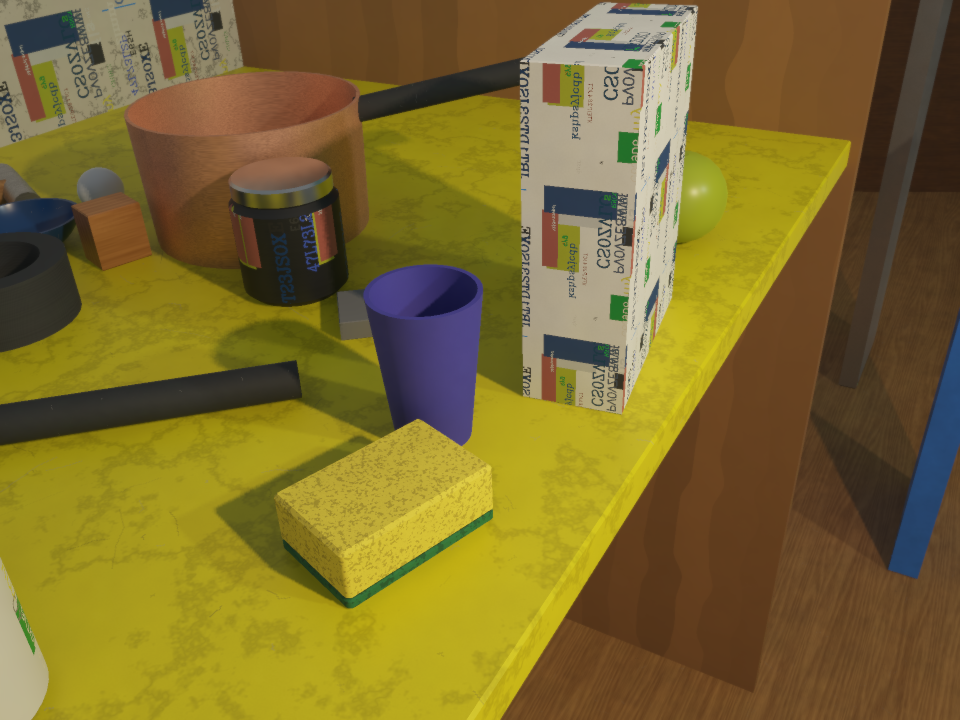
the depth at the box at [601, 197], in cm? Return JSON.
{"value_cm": 48.5}
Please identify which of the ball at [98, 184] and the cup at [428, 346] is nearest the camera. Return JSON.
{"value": "cup"}
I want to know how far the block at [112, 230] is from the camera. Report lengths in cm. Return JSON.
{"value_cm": 74.9}
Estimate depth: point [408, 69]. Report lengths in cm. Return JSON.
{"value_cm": 122.0}
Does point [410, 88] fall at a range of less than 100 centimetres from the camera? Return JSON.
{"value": true}
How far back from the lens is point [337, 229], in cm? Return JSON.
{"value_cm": 68.3}
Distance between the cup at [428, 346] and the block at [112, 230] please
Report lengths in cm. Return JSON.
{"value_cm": 40.4}
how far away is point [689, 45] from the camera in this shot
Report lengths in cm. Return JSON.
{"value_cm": 56.5}
